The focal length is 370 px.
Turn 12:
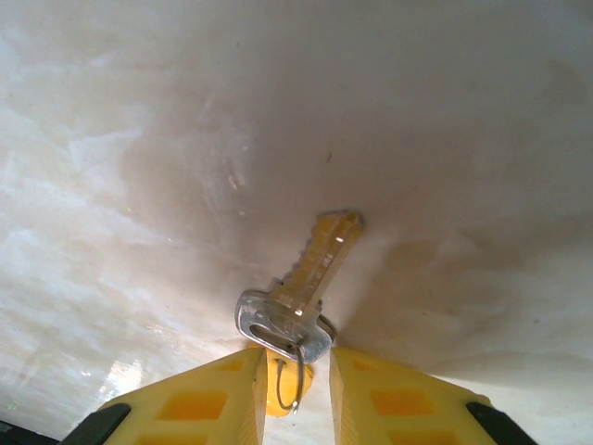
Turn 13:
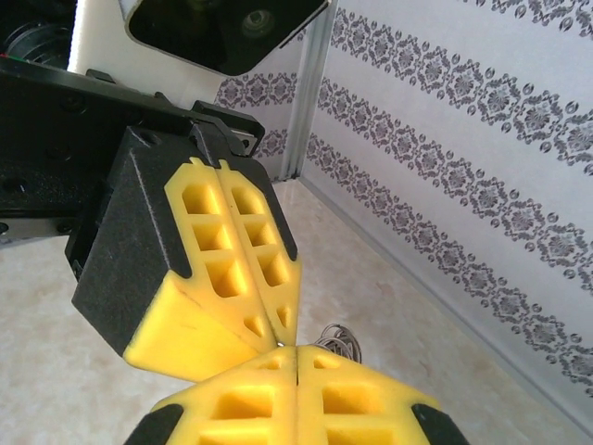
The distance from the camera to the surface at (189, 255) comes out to ninety-one millimetres.
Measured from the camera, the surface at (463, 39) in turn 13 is five hundred forty-seven millimetres away.
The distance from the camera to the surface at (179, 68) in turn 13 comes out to one hundred twenty-two millimetres.
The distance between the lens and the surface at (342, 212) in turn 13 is eight hundred thirty-eight millimetres.
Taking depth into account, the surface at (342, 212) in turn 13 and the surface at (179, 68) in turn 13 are seven hundred thirty-one millimetres apart.
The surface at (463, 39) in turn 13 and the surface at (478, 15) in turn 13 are thirty-five millimetres apart.
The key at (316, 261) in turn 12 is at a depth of seventy-four millimetres.
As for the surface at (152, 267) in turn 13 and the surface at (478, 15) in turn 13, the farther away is the surface at (478, 15) in turn 13.
